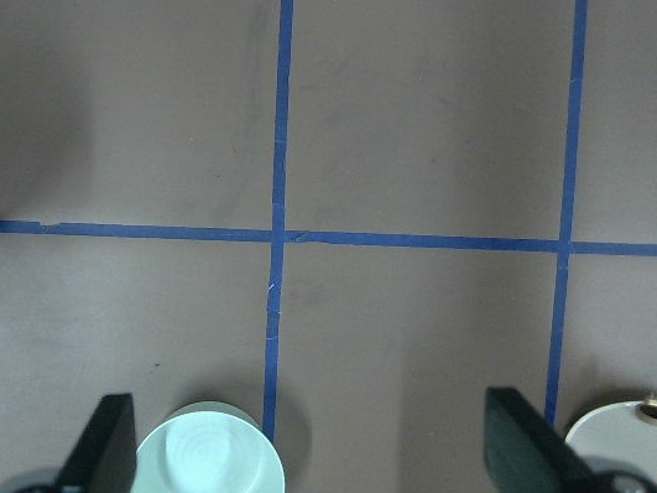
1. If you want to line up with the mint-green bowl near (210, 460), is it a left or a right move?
left
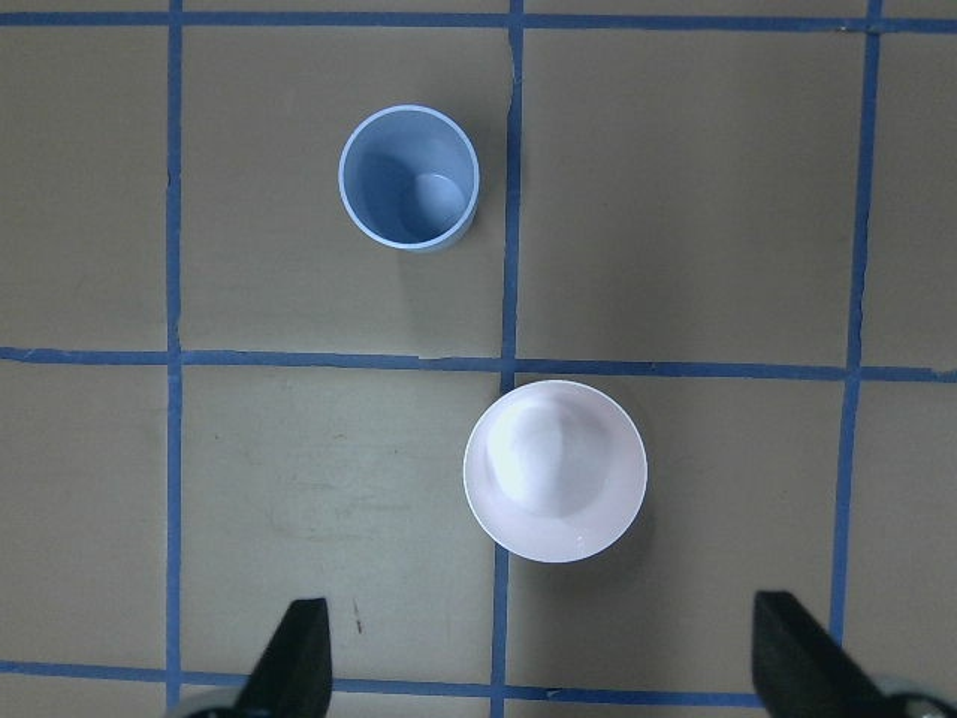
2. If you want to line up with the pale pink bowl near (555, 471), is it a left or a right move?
right
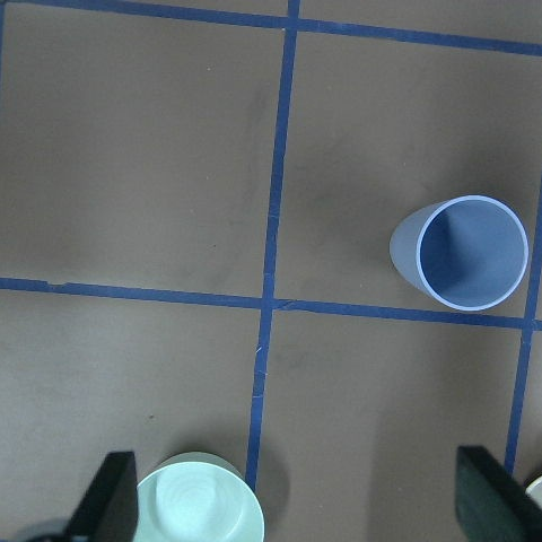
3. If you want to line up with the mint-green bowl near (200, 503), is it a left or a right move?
left
